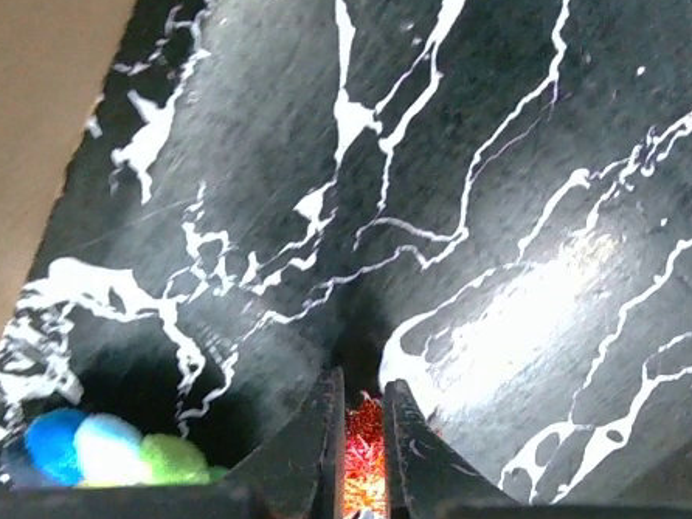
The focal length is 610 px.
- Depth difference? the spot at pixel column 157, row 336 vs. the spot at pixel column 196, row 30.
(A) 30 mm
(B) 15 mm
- (A)
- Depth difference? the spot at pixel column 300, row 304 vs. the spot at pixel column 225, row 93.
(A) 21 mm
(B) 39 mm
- (A)
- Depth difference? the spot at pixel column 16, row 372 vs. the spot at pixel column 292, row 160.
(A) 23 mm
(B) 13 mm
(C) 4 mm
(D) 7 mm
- (A)
